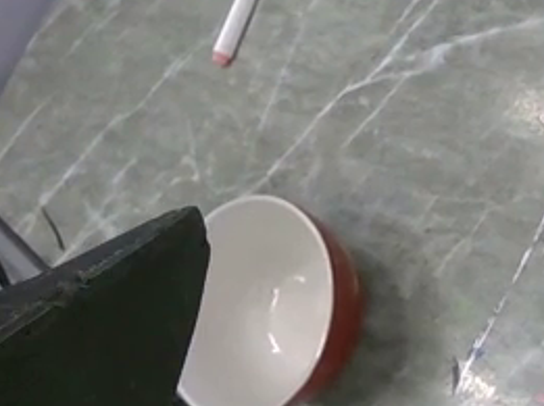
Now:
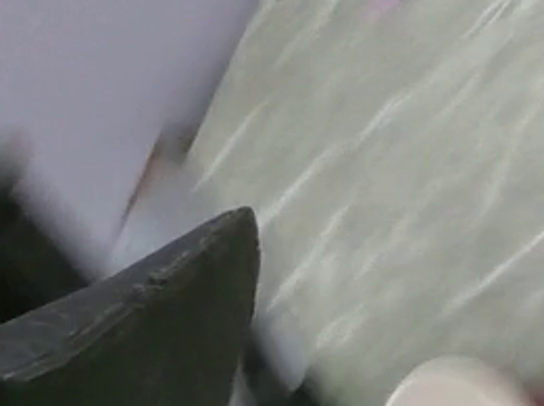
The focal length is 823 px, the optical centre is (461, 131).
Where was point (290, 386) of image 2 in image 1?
hidden
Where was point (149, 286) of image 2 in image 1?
on the gripper
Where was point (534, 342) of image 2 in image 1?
[308, 212]
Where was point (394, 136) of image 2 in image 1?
[180, 87]
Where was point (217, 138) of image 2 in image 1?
out of view
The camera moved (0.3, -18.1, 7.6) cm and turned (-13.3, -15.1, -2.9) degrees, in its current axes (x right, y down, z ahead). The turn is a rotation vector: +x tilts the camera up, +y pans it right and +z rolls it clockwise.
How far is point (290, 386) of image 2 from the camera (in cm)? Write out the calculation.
Match in image 1: hidden, so can't triangulate
Estimated depth ≈ 55.6 cm
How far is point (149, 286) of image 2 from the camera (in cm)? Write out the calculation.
Match in image 1: it moves with the camera, so can't triangulate
Estimated depth ≈ 10.4 cm
